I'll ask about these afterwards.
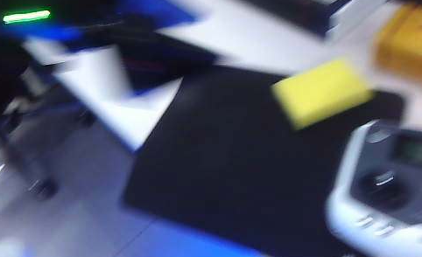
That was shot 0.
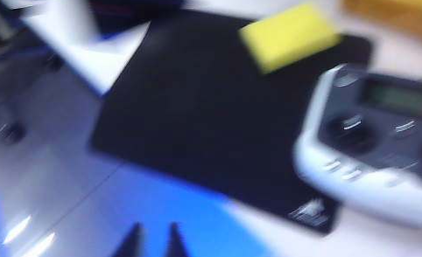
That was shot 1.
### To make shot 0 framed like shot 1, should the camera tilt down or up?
down

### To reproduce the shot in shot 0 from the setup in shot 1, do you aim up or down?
up

